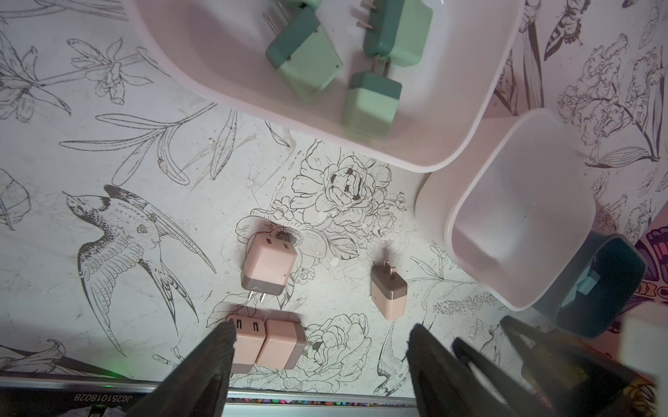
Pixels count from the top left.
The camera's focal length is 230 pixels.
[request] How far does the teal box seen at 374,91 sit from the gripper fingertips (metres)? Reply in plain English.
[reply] 0.175m.
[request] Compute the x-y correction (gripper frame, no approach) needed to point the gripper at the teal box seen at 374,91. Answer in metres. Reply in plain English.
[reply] To center the teal box seen at 374,91 on the tool axis, the gripper moves 0.043m right and 0.079m up.
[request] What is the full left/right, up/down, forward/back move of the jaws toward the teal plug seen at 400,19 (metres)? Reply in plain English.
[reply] 0.061m right, 0.127m up and 0.164m forward to get there.
